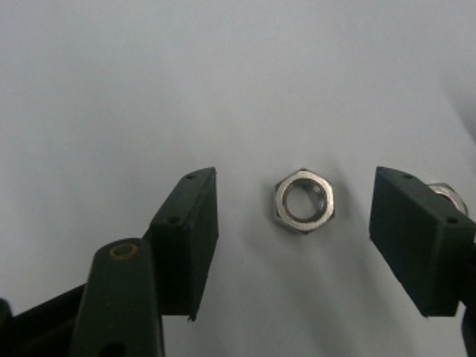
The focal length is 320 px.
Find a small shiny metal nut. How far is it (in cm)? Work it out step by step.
Location: (304, 179)
Endpoints: (304, 170), (304, 232)
Apparent size = 232 - 170 = 62 px
Actual size ≈ 2.1 cm
Distance = focal length * actual size / apparent size = 320 * 2.1 / 62 = 10.8 cm
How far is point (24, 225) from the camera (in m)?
0.123
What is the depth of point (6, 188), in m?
0.126
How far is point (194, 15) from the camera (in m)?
0.134
